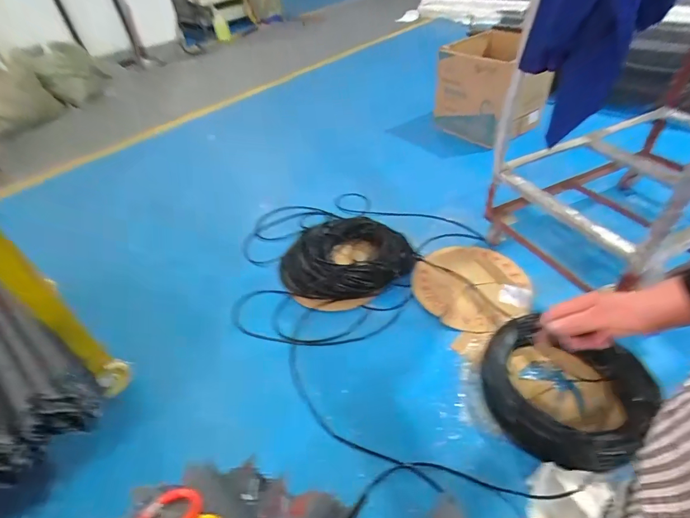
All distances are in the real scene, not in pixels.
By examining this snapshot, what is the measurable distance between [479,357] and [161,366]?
44.94 inches

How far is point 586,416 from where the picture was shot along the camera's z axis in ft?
3.583

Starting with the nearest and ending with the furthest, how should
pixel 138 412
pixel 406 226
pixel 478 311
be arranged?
pixel 138 412 < pixel 478 311 < pixel 406 226

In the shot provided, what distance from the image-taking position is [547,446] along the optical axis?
3.379 ft

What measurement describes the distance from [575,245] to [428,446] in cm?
104.0

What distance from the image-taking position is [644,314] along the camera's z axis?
1.336 feet

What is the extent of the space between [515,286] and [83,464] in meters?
1.684

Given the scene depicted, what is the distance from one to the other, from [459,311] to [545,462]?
0.570 meters

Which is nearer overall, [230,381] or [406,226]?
[230,381]

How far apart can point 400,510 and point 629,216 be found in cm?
176.5

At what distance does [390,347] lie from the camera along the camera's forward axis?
1382 mm

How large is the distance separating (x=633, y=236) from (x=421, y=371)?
4.352 feet

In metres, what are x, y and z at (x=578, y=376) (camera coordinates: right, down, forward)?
(0.737, 0.371, 1.190)

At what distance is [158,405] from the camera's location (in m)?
1.259

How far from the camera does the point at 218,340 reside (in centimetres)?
143.0

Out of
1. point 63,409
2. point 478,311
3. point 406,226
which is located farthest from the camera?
point 406,226

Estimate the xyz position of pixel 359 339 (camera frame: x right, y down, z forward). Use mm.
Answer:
(56, 303, 1422)

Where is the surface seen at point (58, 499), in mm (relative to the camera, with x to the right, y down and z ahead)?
(-890, 747, 1173)

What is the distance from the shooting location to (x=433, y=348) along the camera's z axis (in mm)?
1367

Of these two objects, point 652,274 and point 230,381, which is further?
point 230,381

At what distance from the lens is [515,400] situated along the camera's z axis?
1.116 m

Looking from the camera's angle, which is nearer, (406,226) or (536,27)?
(536,27)

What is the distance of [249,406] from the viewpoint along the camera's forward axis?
49.97 inches
